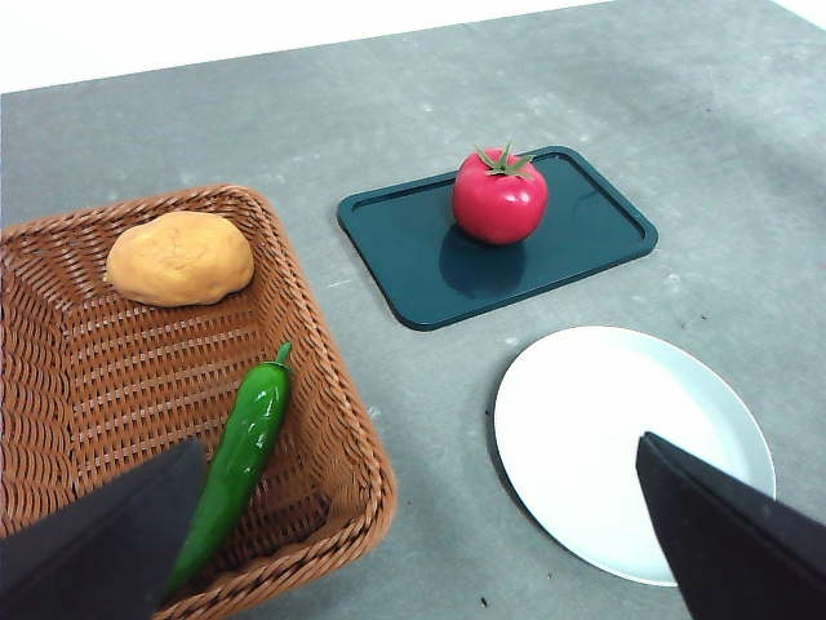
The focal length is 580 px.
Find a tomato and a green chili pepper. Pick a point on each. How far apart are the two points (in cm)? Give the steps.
Tomato: pixel (500, 199), depth ≈ 47.9 cm
Green chili pepper: pixel (240, 451), depth ≈ 33.8 cm
Difference across the image ≈ 24.0 cm
Depth difference = 47.9 − 33.8 = 14.1 cm
Distance = √(difference across the image² + depth difference²) = √(24.0² + 14.1²) = 27.8 cm
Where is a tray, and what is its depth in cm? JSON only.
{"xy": [567, 246], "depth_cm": 53.6}
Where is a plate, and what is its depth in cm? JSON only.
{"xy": [620, 438], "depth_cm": 41.0}
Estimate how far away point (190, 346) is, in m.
0.415
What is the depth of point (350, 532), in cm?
29.3
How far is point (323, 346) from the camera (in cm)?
36.1
